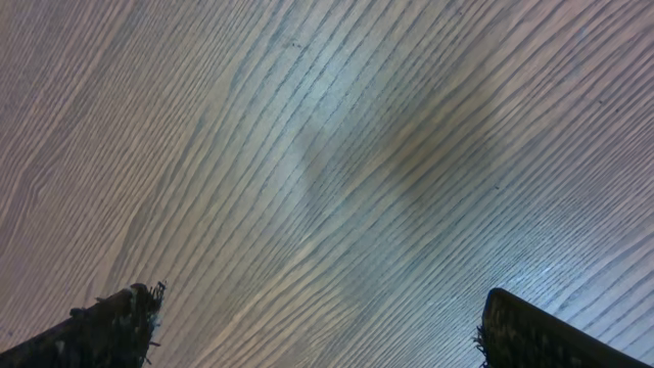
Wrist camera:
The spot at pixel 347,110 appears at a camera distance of 23.4 cm.
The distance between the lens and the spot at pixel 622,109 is 20.8 cm.
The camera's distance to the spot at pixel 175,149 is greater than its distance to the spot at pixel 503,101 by 4.4 cm.
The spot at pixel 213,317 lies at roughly 28.7 cm from the camera.
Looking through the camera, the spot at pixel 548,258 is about 23.3 cm away.
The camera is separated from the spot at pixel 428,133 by 22.9 cm.
